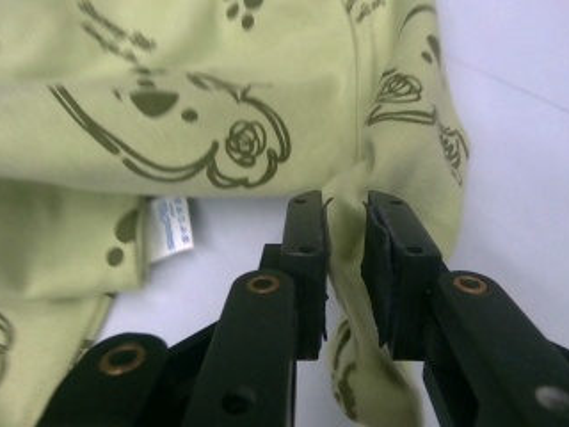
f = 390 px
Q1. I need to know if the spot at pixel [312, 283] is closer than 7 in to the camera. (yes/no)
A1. yes

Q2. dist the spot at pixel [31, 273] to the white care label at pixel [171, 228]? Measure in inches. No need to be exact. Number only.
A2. 2

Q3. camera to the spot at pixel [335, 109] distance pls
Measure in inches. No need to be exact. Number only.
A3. 6

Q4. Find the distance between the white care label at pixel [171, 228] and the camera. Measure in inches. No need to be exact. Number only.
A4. 6

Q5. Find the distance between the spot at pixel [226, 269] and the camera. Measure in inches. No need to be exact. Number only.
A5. 6

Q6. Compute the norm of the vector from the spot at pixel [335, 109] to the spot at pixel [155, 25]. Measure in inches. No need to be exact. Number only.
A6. 4

